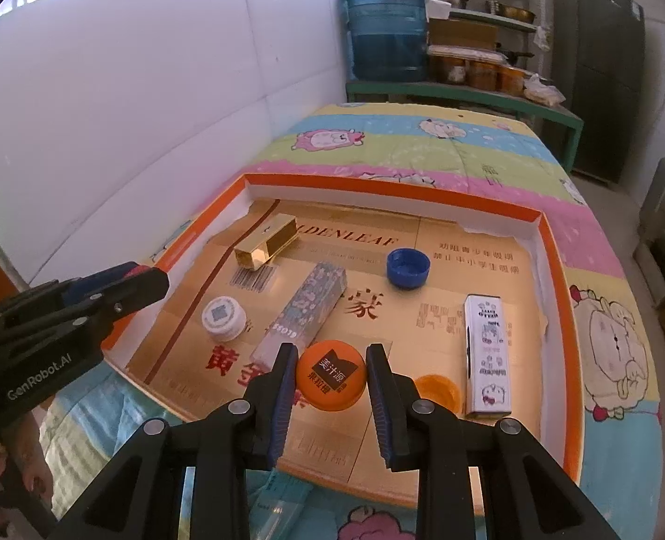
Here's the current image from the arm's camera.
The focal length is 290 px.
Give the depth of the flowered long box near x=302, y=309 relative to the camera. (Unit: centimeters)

16.7 centimeters

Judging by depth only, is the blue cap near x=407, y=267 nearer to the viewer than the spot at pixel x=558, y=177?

yes

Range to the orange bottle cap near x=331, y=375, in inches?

4.4 inches

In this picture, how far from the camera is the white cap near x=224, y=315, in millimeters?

179 millimeters

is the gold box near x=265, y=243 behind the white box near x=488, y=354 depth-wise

yes

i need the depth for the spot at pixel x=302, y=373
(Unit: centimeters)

11.3 centimeters

